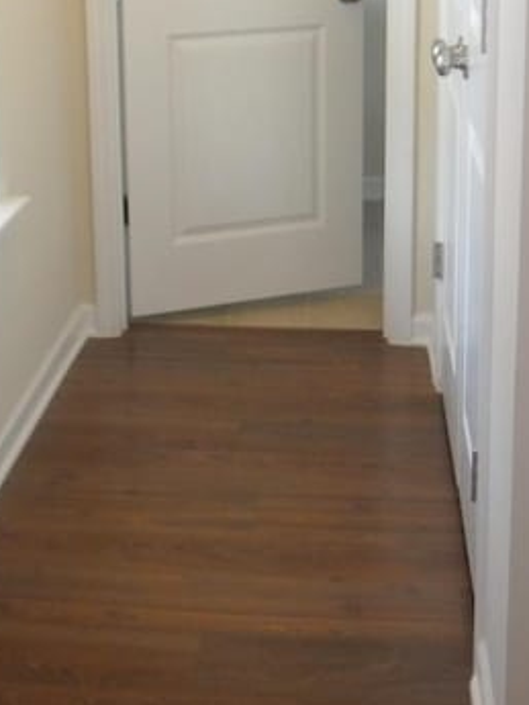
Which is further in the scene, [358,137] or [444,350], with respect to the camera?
[358,137]

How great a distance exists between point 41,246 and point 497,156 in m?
1.71

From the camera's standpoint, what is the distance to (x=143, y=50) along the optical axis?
151 inches

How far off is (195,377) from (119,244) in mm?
484

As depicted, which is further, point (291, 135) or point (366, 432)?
point (291, 135)

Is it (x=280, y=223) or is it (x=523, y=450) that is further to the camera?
(x=280, y=223)

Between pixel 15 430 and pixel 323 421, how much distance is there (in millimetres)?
742

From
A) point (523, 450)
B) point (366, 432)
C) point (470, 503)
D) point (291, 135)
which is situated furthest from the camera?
point (291, 135)

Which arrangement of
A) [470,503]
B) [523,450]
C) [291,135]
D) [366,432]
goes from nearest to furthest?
[523,450]
[470,503]
[366,432]
[291,135]

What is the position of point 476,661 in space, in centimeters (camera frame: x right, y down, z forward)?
(34, 50, 244)

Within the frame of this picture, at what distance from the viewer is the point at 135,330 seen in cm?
409

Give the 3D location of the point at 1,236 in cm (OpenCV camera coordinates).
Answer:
(-57, -25, 301)

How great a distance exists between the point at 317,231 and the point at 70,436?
1.19 meters

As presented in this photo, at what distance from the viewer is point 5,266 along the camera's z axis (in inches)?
124

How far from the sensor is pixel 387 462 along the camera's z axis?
327 centimetres

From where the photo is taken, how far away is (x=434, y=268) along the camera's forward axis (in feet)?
12.7

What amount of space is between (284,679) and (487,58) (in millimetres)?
1081

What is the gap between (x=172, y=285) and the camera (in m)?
4.11

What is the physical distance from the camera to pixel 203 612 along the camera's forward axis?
8.72 ft

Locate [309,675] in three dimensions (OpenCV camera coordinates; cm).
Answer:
(7, 53, 247)

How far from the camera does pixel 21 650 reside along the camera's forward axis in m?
2.52

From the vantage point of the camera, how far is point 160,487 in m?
3.14

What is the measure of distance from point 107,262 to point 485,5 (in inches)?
72.2
